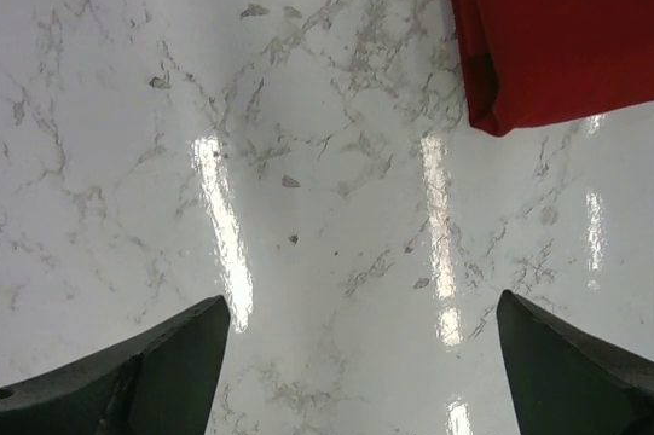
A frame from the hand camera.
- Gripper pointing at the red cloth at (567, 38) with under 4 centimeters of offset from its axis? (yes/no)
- no
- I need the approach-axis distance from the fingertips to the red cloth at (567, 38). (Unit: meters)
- I'd say 0.156 meters.
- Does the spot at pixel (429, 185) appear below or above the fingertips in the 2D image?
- The spot at pixel (429, 185) appears above the fingertips in the 2D image.
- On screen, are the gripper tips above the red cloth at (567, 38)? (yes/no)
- No.
